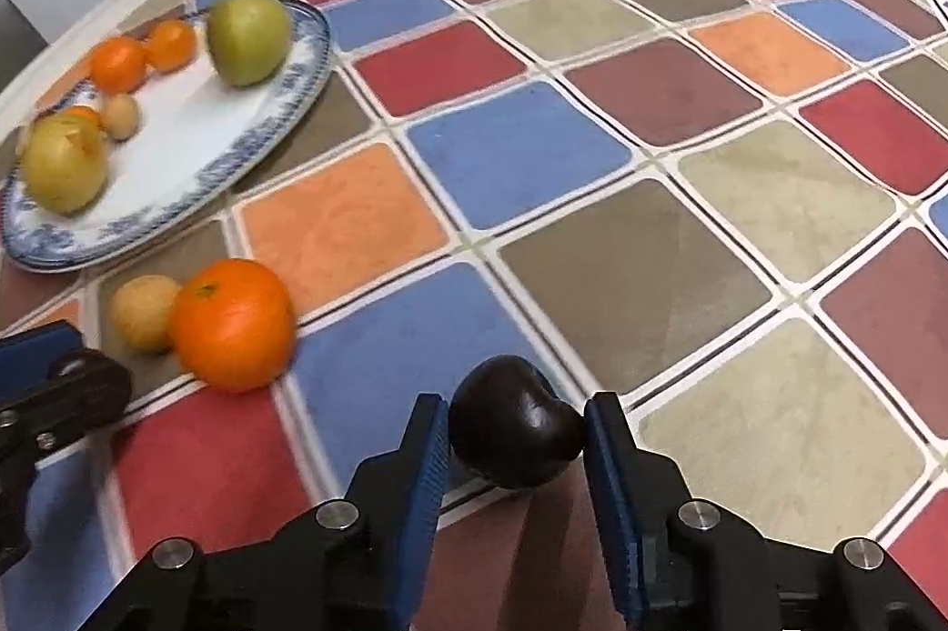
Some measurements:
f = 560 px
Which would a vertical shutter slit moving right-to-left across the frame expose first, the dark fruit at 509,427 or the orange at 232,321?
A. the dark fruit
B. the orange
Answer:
A. the dark fruit
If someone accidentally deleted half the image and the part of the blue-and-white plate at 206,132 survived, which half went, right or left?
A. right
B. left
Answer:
A. right
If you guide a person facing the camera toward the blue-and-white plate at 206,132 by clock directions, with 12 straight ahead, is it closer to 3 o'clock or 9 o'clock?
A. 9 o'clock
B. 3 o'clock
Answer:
B. 3 o'clock
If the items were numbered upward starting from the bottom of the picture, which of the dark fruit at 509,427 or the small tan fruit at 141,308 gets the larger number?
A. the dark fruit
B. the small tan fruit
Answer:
B. the small tan fruit
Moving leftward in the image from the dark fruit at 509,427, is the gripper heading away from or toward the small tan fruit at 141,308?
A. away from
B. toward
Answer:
B. toward
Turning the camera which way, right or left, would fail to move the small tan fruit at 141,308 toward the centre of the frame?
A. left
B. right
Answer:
B. right
